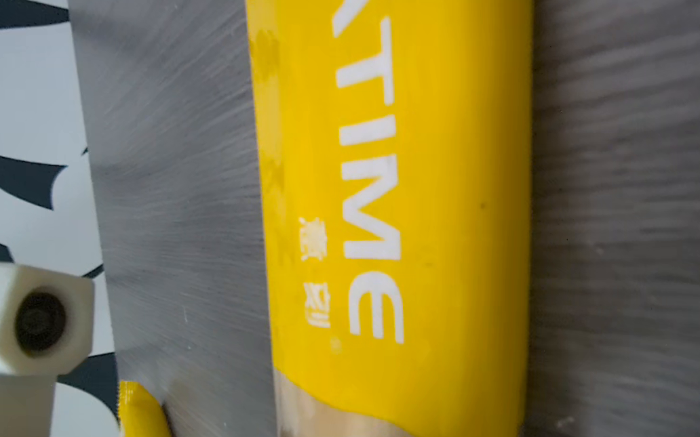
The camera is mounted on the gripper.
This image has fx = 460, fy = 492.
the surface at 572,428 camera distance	77 mm
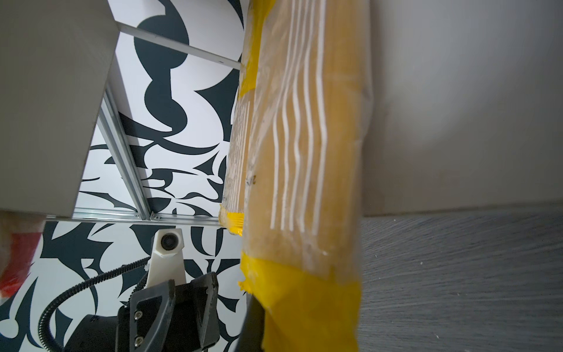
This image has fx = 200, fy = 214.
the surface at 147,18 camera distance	287 mm
